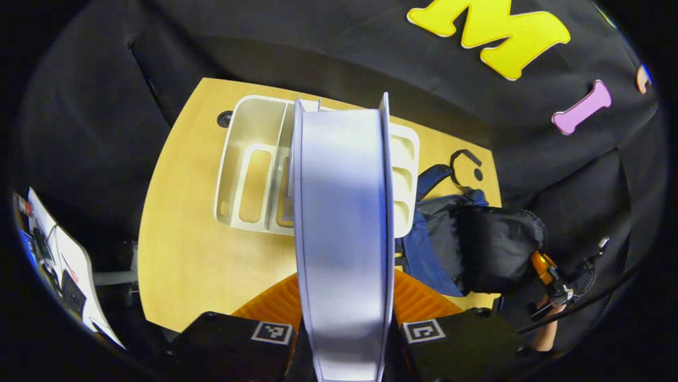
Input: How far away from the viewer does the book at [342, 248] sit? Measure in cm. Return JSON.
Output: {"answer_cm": 9.2}
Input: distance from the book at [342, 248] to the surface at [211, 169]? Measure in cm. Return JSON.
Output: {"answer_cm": 45.0}
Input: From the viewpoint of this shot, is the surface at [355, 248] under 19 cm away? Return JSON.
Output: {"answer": true}
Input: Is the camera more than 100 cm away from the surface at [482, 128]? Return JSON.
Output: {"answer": false}
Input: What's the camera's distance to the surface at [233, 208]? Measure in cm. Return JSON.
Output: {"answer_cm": 41.4}
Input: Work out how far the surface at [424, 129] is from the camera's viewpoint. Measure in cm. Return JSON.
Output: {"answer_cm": 66.1}
